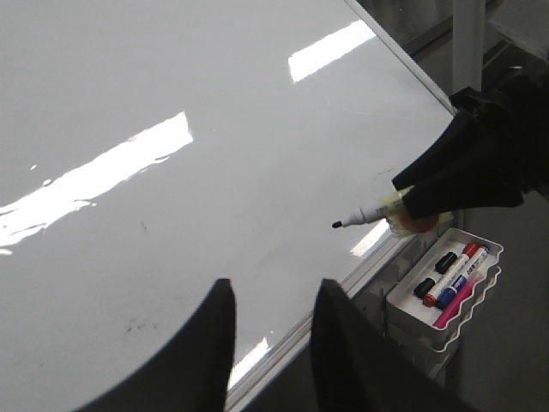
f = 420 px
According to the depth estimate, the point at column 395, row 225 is 12 inches from the camera.
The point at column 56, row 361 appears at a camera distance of 12 inches.
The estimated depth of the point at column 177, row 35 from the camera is 19 inches.
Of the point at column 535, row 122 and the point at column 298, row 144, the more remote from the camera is the point at column 298, row 144.
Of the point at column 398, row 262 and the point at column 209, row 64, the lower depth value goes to the point at column 209, row 64.
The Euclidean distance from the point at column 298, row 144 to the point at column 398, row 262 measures 9 inches.
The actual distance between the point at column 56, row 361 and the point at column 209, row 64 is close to 13 inches.
